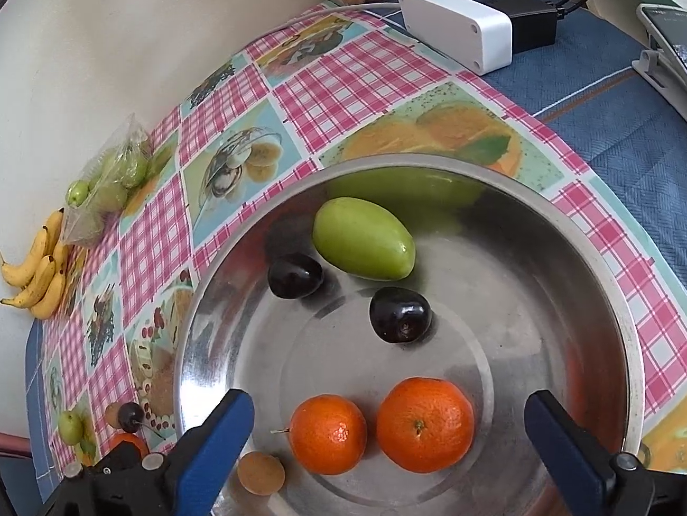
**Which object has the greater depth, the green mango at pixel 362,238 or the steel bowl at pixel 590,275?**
Of the green mango at pixel 362,238 and the steel bowl at pixel 590,275, the one sitting further away is the green mango.

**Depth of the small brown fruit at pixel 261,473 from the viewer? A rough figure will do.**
The small brown fruit at pixel 261,473 has a depth from the camera of 14 cm.

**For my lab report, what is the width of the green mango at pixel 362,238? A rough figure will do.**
The green mango at pixel 362,238 measures 4 cm across.

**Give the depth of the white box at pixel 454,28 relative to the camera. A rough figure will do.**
Along the camera's viewing axis, the white box at pixel 454,28 is 17 cm out.

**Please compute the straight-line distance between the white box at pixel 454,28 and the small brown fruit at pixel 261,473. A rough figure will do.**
The actual distance between the white box at pixel 454,28 and the small brown fruit at pixel 261,473 is close to 31 cm.

